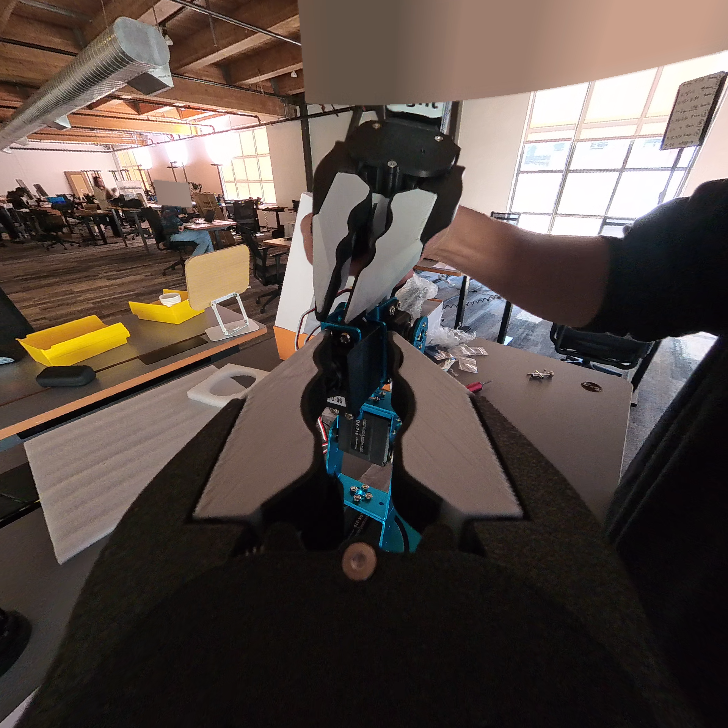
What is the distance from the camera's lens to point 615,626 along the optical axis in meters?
0.048

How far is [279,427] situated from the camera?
83mm

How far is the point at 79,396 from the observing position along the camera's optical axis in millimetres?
1041

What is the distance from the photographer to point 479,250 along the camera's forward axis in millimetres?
308

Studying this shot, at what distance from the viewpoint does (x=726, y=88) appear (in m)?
3.765

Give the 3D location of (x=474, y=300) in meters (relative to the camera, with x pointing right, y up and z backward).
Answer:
(1.498, 0.853, -4.127)

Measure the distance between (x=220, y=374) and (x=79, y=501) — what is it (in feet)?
0.966

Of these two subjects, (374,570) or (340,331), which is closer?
(374,570)

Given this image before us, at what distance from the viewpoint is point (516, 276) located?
319 millimetres

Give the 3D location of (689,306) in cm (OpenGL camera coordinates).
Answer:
(30.7, 5.4, -28.7)

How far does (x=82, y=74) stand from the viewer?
3746 mm

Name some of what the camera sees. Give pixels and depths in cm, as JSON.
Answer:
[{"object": "blue servo assembly", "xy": [356, 378], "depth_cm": 15.9}]

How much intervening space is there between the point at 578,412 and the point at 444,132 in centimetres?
52.7

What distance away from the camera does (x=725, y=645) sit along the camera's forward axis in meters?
0.154

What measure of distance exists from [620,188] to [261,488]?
676.2cm

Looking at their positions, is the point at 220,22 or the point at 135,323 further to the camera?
the point at 220,22

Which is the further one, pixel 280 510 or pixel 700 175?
pixel 700 175

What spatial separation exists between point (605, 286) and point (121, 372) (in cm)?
146.1
